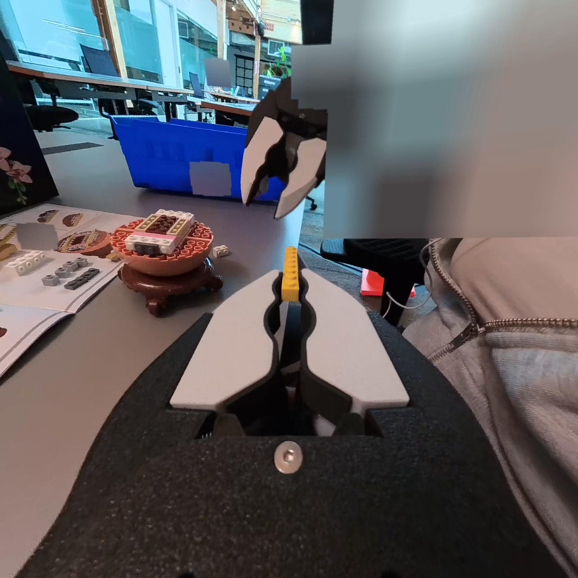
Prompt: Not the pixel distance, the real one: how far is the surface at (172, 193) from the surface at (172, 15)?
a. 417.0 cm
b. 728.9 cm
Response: b. 728.9 cm

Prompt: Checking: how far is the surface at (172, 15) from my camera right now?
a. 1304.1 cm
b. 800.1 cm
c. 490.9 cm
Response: c. 490.9 cm

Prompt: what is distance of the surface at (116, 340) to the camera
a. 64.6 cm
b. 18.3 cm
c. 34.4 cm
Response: b. 18.3 cm

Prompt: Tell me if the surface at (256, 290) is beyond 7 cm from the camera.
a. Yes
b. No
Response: a. Yes

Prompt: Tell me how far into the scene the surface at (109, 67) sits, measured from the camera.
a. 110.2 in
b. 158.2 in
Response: a. 110.2 in

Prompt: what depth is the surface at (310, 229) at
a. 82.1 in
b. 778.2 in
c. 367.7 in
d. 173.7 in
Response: a. 82.1 in

